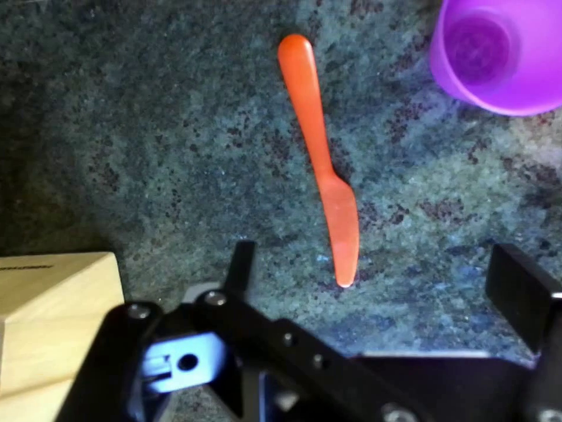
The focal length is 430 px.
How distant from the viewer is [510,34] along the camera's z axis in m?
0.260

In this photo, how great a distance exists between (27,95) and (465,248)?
1.085 feet

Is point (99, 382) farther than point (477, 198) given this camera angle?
No

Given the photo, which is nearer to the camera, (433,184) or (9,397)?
(9,397)

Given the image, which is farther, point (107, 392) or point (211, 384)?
point (211, 384)

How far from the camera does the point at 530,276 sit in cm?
13.0

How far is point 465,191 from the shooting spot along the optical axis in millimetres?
286

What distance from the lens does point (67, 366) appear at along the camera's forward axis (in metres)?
0.263

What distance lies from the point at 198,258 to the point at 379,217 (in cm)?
13.7

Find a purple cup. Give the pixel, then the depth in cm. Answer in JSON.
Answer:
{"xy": [527, 52], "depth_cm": 25.4}

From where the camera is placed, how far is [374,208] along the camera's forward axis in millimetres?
297

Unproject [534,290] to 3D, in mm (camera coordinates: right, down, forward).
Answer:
(76, 24, 127)

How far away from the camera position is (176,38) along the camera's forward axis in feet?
0.961

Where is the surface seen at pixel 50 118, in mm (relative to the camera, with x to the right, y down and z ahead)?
(-168, -67, 318)

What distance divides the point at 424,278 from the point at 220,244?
0.149 meters

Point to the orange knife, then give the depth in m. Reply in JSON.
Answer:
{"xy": [339, 211], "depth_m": 0.298}

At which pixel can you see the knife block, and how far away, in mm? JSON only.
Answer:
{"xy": [59, 293], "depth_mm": 260}

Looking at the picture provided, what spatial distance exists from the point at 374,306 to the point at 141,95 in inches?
8.82

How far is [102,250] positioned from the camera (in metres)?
0.334

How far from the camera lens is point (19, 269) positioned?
305mm
